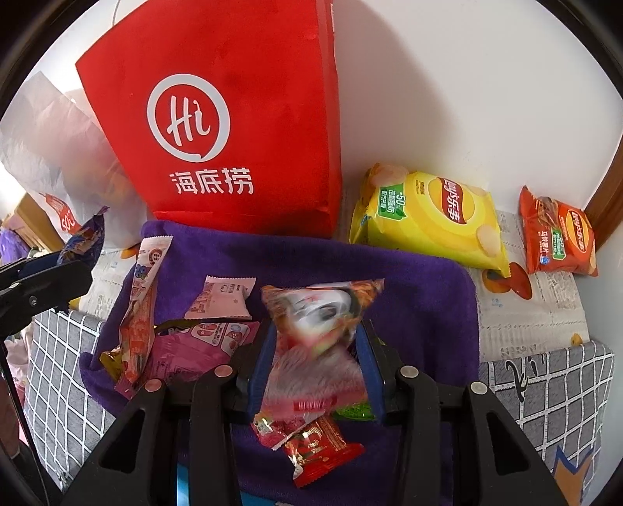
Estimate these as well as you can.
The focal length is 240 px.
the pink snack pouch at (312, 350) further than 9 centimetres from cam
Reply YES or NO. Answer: YES
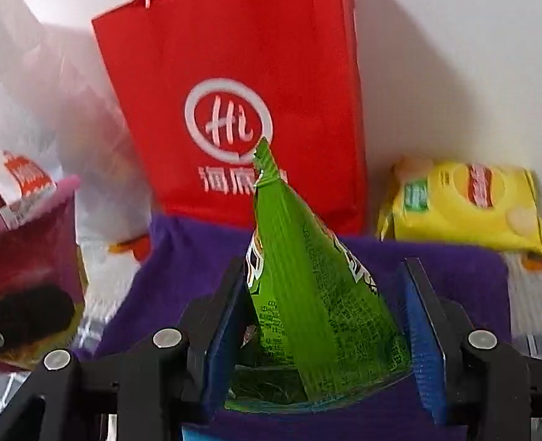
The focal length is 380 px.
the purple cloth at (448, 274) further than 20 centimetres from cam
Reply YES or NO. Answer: YES
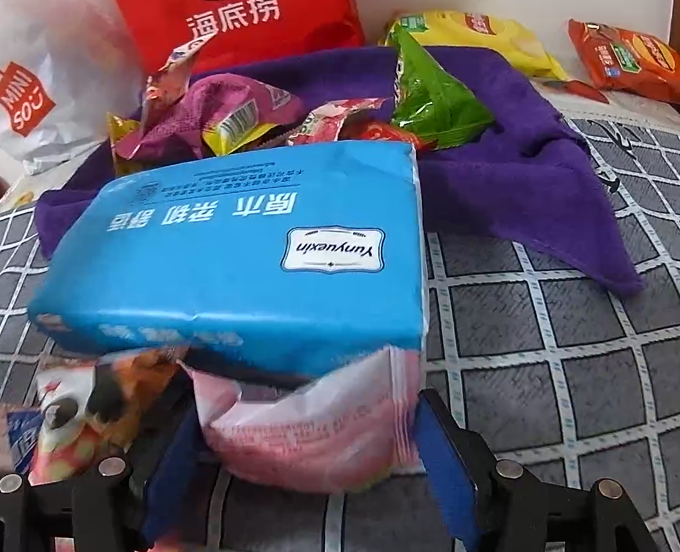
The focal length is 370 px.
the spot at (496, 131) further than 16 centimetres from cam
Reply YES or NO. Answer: YES
